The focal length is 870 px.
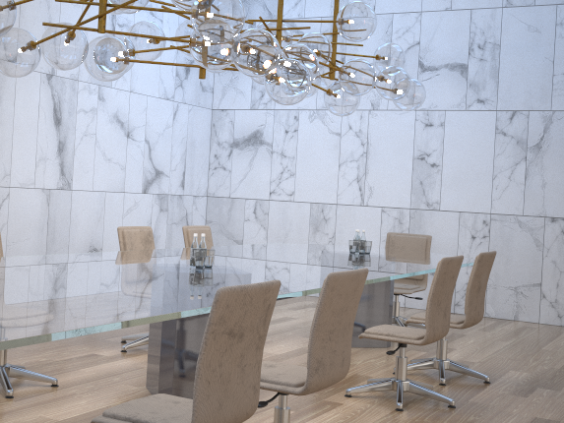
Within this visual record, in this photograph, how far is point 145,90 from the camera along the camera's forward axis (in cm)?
1095

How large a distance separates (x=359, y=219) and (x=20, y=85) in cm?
474

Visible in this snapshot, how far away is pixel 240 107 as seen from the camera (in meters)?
12.3

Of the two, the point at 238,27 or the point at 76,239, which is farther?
the point at 76,239

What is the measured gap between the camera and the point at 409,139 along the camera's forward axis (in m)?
11.2

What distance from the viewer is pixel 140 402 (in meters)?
3.53

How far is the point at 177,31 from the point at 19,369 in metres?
2.58

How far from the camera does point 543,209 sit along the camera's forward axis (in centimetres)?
1048

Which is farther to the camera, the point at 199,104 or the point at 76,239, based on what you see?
the point at 199,104

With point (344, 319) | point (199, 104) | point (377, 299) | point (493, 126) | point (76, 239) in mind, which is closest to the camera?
point (344, 319)

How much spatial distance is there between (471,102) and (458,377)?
15.8 feet

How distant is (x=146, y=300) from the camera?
382 cm

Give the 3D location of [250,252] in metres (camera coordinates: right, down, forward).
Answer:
(-0.27, 0.34, 7.37)

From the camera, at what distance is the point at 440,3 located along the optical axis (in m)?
11.0

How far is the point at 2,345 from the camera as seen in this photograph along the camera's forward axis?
263 cm

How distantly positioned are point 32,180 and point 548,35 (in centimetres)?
619

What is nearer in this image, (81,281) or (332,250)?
(81,281)

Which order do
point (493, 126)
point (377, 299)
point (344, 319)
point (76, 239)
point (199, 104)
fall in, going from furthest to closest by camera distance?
point (199, 104) > point (493, 126) > point (76, 239) > point (377, 299) > point (344, 319)

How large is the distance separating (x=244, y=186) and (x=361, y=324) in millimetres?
4655

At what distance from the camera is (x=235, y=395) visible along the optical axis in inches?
131

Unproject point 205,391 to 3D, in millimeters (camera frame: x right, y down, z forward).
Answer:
(-278, 647, 3154)

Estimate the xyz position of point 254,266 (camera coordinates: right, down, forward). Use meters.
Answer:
(-0.19, 0.37, 6.00)

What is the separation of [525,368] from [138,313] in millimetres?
4910
